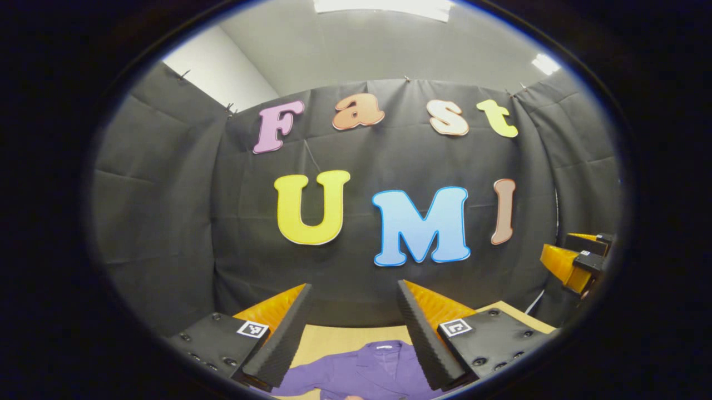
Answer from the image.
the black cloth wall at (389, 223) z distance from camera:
0.654 m
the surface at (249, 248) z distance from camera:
0.795 m
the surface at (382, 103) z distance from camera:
0.781 m
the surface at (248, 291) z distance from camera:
0.766 m
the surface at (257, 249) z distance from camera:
0.783 m
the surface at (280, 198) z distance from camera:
0.809 m
